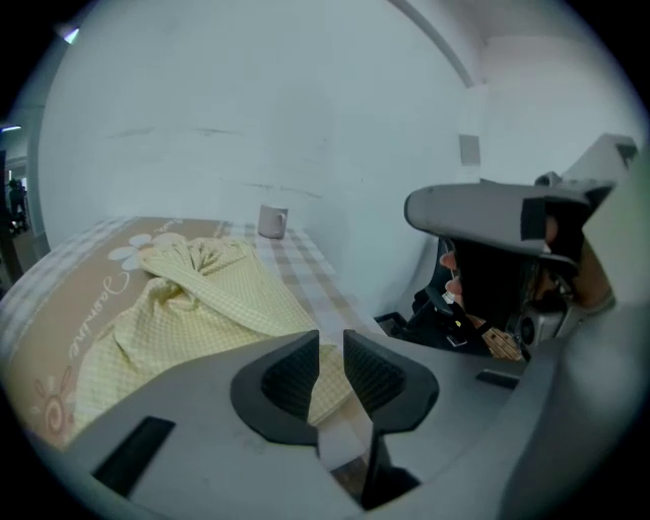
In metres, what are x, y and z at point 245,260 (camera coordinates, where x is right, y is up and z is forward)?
(-0.176, -0.004, 0.303)

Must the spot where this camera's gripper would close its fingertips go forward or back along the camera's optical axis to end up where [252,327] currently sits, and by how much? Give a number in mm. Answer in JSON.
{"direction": "forward", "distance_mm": 56}

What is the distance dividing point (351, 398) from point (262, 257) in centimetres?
31.1

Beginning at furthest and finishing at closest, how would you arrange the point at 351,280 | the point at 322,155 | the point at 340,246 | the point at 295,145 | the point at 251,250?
the point at 351,280
the point at 340,246
the point at 322,155
the point at 295,145
the point at 251,250

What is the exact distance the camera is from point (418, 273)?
1.213m

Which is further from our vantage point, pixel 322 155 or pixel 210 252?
pixel 322 155

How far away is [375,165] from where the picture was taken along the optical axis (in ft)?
1.951

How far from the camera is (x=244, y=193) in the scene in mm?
456

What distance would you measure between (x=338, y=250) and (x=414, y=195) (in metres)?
0.657

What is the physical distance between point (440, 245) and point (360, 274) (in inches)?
22.90

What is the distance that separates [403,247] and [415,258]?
233 millimetres

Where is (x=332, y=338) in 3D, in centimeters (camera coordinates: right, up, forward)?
(0.7, -11.1, 19.6)

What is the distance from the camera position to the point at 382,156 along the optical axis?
58.8cm

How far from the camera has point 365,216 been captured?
0.705 metres

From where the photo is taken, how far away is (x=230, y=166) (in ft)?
1.295

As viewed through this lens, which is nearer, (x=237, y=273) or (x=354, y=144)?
(x=237, y=273)

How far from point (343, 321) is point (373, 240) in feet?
2.100

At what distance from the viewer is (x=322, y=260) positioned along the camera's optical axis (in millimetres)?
402

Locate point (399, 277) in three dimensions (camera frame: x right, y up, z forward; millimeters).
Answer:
(550, -148, 1104)

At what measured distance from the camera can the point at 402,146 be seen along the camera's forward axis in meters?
0.598

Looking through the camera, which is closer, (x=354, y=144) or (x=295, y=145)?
(x=295, y=145)

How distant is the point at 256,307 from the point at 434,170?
1.112m

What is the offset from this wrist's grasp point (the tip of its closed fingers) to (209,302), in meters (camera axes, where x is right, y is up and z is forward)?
(-0.159, -0.003, 0.054)

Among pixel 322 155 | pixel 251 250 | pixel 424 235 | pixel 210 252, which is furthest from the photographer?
pixel 424 235

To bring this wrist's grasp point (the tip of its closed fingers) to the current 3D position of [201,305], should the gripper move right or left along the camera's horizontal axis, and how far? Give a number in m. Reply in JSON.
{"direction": "left", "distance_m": 0.174}

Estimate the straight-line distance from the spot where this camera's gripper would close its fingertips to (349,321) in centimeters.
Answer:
13.7

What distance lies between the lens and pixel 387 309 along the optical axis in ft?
4.150
